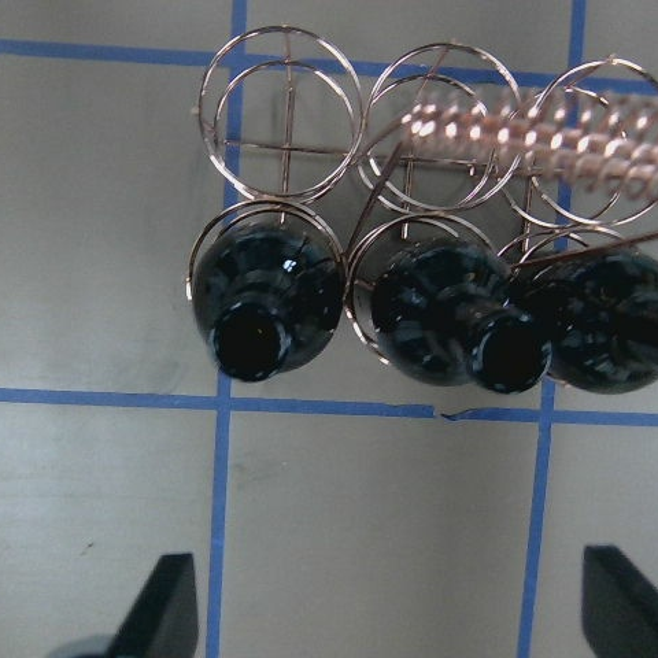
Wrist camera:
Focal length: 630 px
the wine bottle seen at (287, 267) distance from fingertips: 152 millimetres
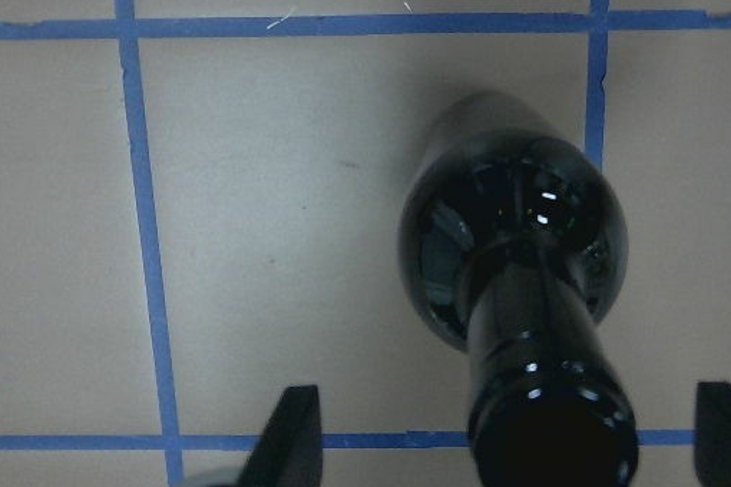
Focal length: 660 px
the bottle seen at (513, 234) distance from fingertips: 44 millimetres
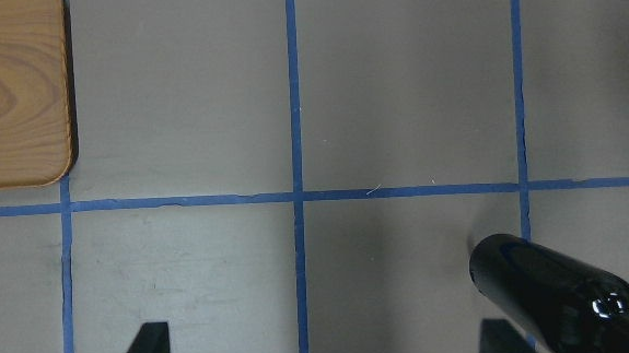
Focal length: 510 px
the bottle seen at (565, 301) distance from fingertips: 271 millimetres
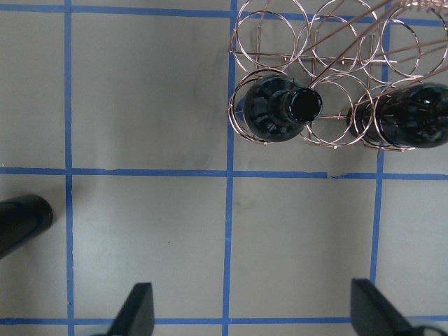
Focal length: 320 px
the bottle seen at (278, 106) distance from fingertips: 165 millimetres
